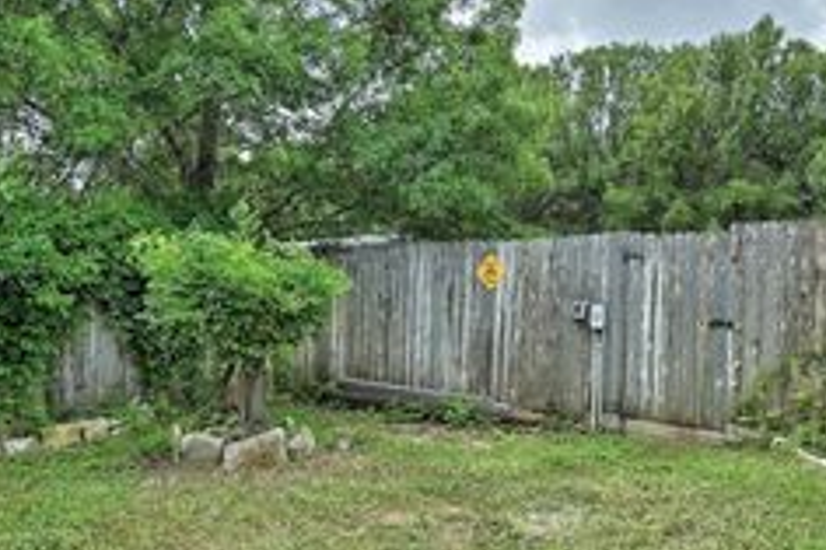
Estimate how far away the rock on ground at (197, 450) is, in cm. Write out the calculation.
Opposite edges: (175, 448), (224, 448)
True size ≈ 32.6 cm
Size in pixels = 224 - 175 = 49 px
Focal length ≈ 700 px
Depth = focal length × true size / size in pixels = 700 × 32.6 / 49 = 465.7 cm
